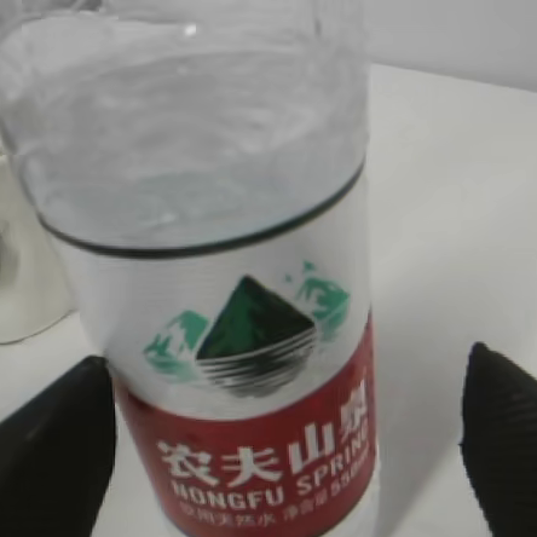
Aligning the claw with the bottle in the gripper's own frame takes 1.5 centimetres to the left and 5.4 centimetres up.
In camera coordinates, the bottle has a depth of 8.8 centimetres.
